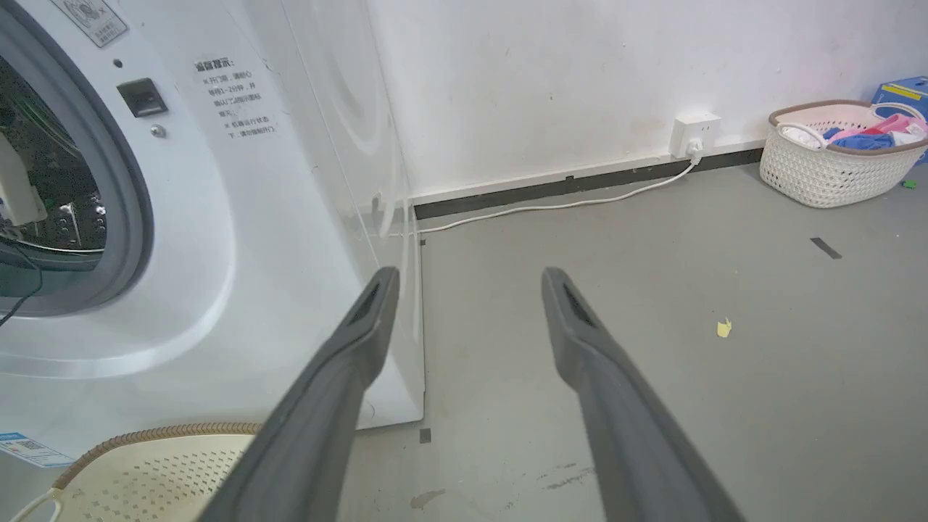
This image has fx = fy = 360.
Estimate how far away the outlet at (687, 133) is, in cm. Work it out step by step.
Physical size ≈ 10.6 cm
Edges: (672, 131), (715, 139)
Size in pixels = √((715 - 672)² + (139 - 131)²) = 44 px
Distance = focal length · physical size / size in pixels = 360 · 10.6 / 44 = 86.7 cm
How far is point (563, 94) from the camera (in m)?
0.75
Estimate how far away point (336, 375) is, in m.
0.07
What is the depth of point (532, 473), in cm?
46.0
